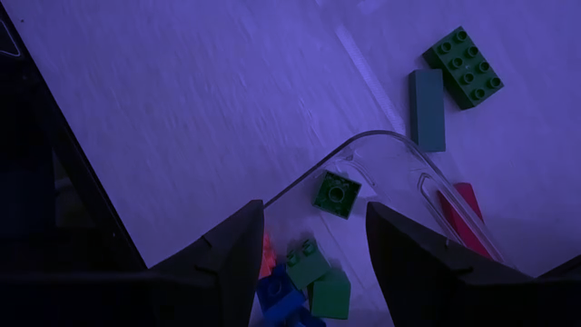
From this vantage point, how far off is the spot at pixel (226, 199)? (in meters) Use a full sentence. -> Relative to the camera, the spot at pixel (226, 199) sits at a depth of 0.268 m.
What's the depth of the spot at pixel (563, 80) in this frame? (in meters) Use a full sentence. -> From where the picture was taken, the spot at pixel (563, 80) is about 0.265 m away.
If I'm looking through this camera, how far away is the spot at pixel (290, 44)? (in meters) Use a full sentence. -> Measured from the camera, the spot at pixel (290, 44) is 0.268 m away.
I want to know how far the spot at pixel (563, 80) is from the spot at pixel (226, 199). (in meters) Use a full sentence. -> The 3D distance between the spot at pixel (563, 80) and the spot at pixel (226, 199) comes to 0.326 m.
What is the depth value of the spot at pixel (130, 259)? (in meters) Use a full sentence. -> The spot at pixel (130, 259) has a depth from the camera of 0.267 m.
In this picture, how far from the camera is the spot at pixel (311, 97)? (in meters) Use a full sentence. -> Looking through the camera, the spot at pixel (311, 97) is about 0.268 m away.
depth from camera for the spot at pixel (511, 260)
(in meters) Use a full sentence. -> The depth at the spot at pixel (511, 260) is 0.265 m.
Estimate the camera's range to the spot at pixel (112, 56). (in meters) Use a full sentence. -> The spot at pixel (112, 56) has a depth from the camera of 0.269 m.
